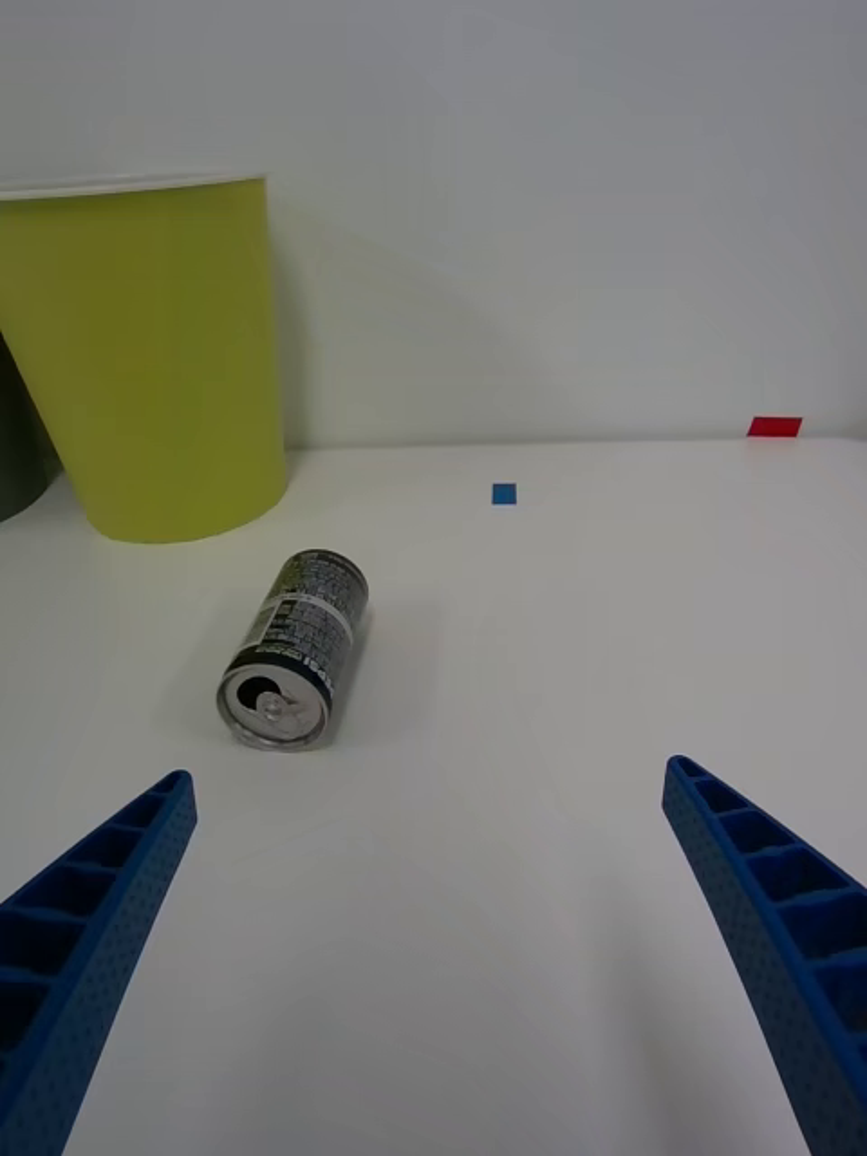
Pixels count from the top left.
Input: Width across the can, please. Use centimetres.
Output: It measures about 4.9 cm.
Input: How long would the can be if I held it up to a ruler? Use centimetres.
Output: Probably 11.0 cm.
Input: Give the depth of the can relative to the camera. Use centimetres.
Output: Approximately 31.8 cm.
